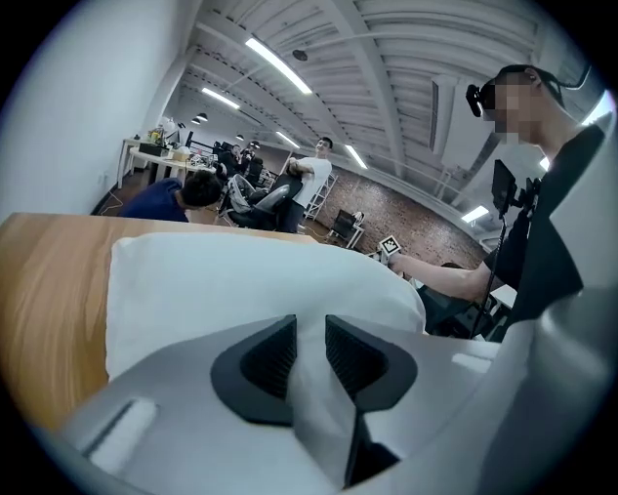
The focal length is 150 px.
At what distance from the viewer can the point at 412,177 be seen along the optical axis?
3.709 meters

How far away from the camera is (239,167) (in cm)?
300.6

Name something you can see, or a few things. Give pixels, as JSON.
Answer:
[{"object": "cloth", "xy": [242, 282]}]

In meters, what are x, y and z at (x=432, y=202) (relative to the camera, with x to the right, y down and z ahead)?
(3.721, -1.353, 3.586)

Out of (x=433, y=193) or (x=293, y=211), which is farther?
(x=433, y=193)

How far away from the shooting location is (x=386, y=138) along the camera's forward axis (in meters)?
2.823

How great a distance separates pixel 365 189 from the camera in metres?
4.926

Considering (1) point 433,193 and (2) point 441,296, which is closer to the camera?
(2) point 441,296

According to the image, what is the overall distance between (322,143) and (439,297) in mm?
2045

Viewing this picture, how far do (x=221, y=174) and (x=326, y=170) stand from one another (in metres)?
2.180

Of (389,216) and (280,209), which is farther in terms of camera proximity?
(389,216)

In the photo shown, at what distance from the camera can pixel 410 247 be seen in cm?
407.0

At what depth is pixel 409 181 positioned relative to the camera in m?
3.892

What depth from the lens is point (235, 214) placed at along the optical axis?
1456 millimetres

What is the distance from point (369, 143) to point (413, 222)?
2.760 metres

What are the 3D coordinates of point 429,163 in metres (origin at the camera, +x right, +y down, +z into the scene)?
(2.883, -2.012, 2.655)

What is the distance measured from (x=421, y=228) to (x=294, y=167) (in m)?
4.376

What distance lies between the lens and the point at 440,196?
3.169 meters
